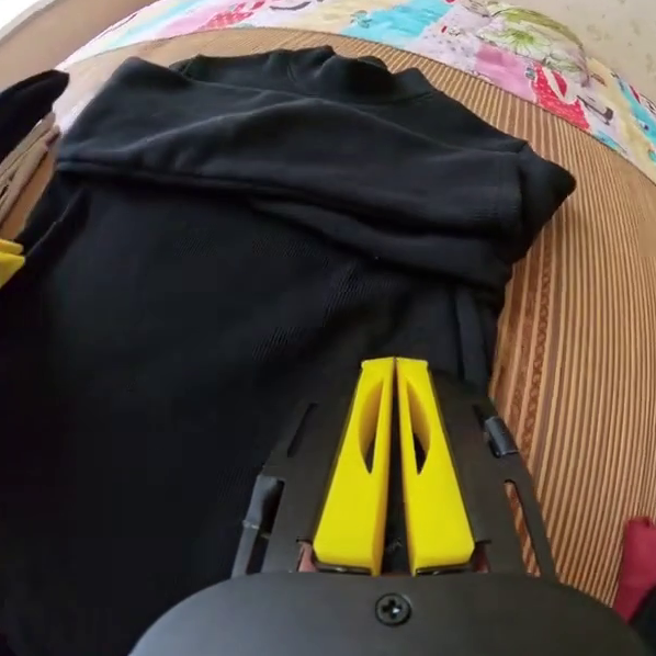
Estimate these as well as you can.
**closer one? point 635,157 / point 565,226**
Point 565,226

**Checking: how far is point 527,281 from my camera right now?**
205 mm

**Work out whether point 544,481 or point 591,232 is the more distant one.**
Point 591,232

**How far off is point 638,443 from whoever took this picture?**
150 mm

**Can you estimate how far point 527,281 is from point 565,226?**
99 mm

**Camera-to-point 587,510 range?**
136 mm

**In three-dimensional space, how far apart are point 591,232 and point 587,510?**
267 mm

